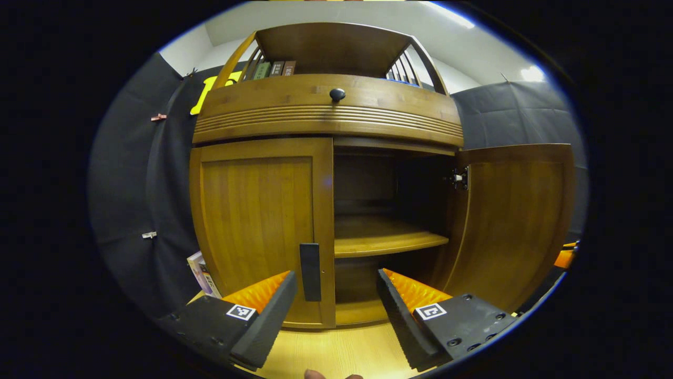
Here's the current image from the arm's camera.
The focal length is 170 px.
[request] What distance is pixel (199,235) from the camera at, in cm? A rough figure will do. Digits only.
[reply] 25
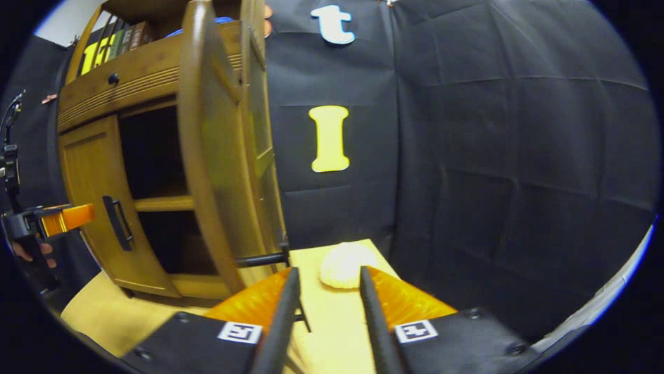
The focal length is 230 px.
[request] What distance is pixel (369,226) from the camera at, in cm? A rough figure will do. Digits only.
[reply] 115
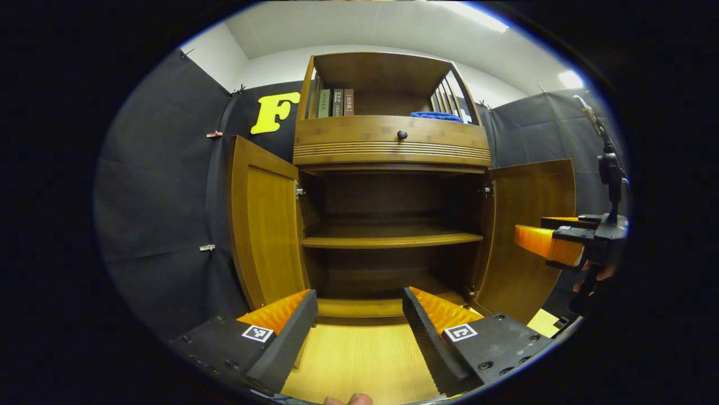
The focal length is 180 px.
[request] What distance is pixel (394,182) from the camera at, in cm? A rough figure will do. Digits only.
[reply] 83
